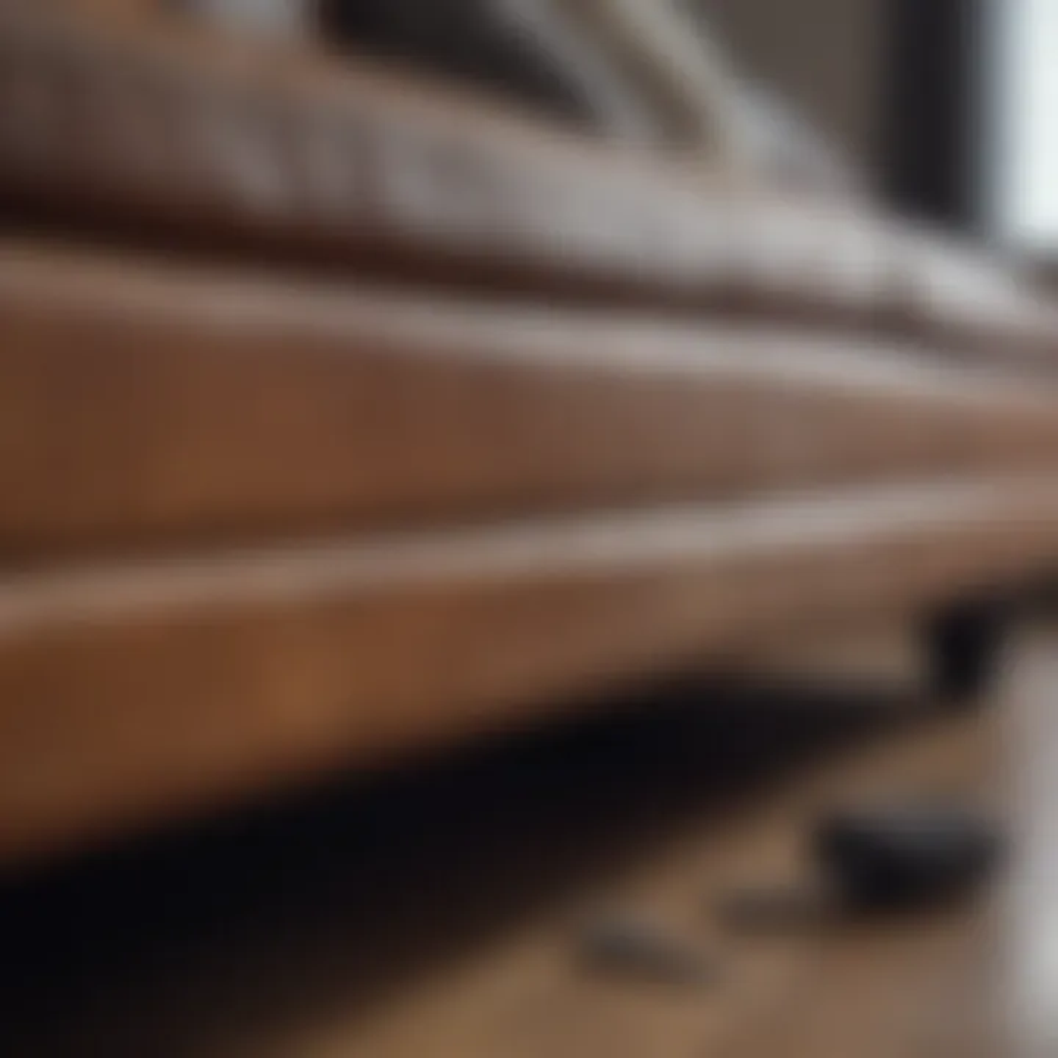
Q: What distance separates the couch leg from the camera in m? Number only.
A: 2.10
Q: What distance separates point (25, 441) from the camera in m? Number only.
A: 1.13
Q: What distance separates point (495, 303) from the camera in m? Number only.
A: 1.34
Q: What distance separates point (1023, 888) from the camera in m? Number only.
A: 1.49
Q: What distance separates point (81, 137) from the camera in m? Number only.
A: 1.14
